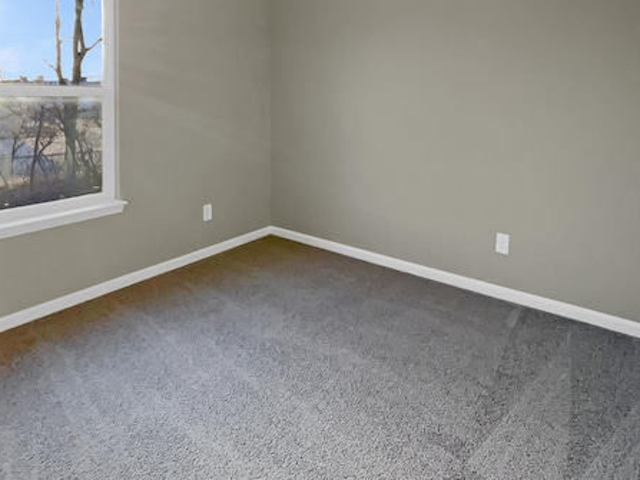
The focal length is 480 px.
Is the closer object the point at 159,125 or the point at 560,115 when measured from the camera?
the point at 560,115

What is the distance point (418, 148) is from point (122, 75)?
6.83ft

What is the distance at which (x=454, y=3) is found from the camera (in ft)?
9.94

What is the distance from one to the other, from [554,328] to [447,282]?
2.76 feet

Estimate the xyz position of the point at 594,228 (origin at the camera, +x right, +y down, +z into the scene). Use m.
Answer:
(1.58, -0.07, 2.68)

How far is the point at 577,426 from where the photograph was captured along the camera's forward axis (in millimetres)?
1949

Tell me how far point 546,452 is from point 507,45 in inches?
88.9

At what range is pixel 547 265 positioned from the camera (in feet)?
9.57

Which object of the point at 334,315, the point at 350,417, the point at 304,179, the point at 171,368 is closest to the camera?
the point at 350,417

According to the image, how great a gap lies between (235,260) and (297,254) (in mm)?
505

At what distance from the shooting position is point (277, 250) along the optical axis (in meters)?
4.20

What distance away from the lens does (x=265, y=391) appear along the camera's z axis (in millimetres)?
2253

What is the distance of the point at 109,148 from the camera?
10.9 ft

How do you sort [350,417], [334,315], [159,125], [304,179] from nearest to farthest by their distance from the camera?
[350,417] < [334,315] < [159,125] < [304,179]

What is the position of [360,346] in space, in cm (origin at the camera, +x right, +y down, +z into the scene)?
(22, 56, 264)

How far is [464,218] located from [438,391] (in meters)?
1.41

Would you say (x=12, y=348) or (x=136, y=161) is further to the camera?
(x=136, y=161)

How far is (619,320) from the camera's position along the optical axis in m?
2.67

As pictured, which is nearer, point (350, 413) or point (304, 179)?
point (350, 413)

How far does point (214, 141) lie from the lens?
396cm

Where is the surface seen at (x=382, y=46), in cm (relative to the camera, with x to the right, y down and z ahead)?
(47, -143, 348)

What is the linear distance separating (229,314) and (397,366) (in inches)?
44.4

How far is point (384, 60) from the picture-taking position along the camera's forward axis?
349cm
